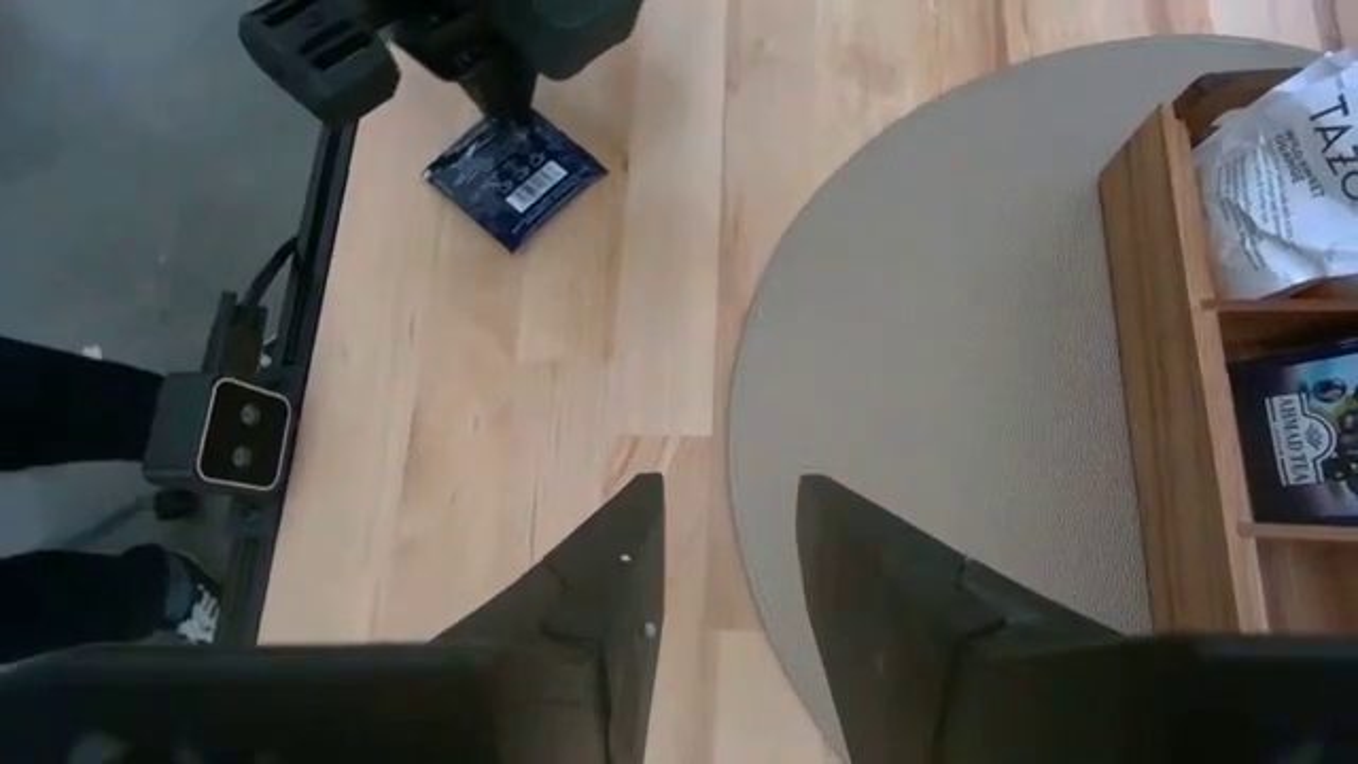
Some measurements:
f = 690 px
**Question:** Measure the width of the dark blue packet seen at <512, 172> from the image.
**Answer:** about 61mm

**Question:** From where this photo was taken, how far away is the dark blue packet seen at <512, 172>?
**Answer:** about 341mm

**Question:** the depth at the white packet seen at <1280, 155>?
**Answer:** about 236mm

